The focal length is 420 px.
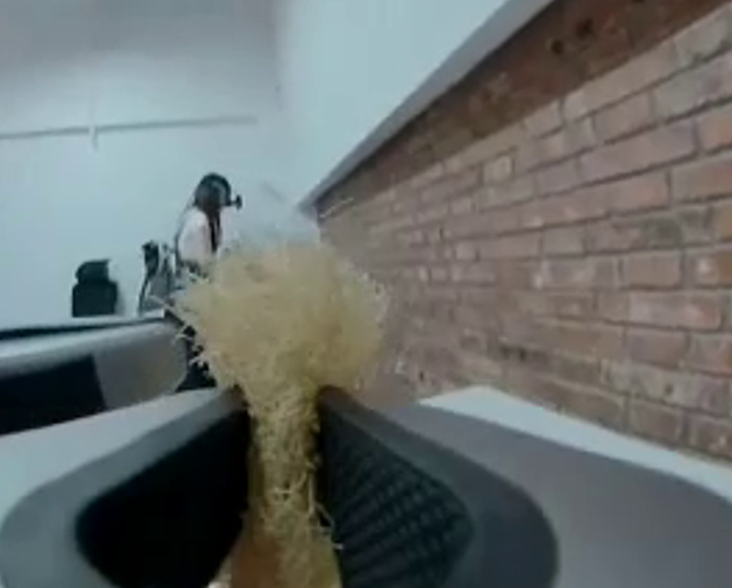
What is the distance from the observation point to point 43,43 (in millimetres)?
2212

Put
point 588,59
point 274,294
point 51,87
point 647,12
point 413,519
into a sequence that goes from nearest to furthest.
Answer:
point 413,519
point 274,294
point 647,12
point 588,59
point 51,87

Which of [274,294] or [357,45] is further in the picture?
[357,45]

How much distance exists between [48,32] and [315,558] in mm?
3778

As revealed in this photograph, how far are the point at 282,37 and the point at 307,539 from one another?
3.07 meters

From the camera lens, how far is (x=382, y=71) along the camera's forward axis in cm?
112.0

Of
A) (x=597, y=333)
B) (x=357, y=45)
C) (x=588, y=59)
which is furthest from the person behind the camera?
(x=357, y=45)

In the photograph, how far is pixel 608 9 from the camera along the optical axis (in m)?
0.55

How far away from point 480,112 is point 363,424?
1.03 metres

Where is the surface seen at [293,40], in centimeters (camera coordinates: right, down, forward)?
(-39.4, -149.4, 216.1)

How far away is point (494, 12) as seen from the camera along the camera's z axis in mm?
632

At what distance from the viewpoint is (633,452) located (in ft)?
1.82

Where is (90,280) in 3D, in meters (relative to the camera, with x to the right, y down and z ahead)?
(-1.818, -0.014, 2.456)

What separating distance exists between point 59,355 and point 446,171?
117.7cm

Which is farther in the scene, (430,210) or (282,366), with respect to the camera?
(430,210)

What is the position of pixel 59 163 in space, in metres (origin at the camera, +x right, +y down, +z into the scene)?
(-2.202, -0.855, 2.417)

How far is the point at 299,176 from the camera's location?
2.59m

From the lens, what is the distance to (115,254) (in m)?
2.62

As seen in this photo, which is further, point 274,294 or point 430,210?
point 430,210

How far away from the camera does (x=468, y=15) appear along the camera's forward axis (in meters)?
0.70

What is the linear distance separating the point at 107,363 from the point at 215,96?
124.69 inches

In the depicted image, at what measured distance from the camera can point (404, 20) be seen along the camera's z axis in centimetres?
92.5

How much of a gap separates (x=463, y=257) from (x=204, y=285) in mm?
1133
